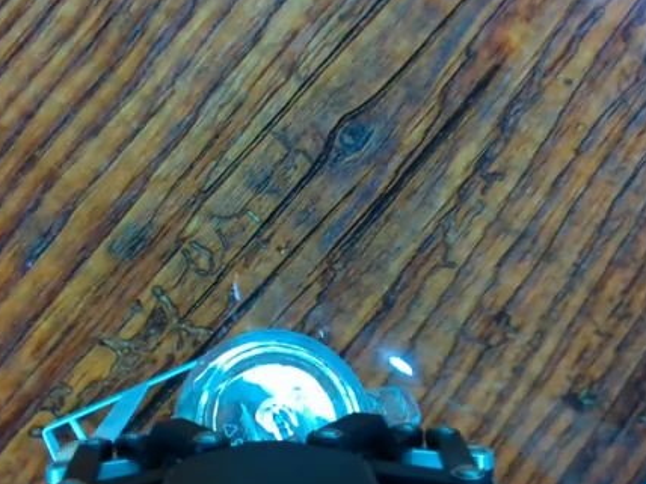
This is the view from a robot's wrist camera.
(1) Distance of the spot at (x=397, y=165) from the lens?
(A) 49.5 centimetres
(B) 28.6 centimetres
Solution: A
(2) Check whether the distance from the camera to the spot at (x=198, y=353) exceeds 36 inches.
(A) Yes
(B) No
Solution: B
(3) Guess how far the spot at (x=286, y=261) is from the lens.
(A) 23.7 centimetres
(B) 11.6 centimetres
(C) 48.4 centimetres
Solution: C
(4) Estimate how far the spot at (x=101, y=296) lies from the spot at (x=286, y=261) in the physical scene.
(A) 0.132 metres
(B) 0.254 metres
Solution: A
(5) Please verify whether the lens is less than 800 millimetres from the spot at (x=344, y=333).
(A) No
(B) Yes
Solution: B
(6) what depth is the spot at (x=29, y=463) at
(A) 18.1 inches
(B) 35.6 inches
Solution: A
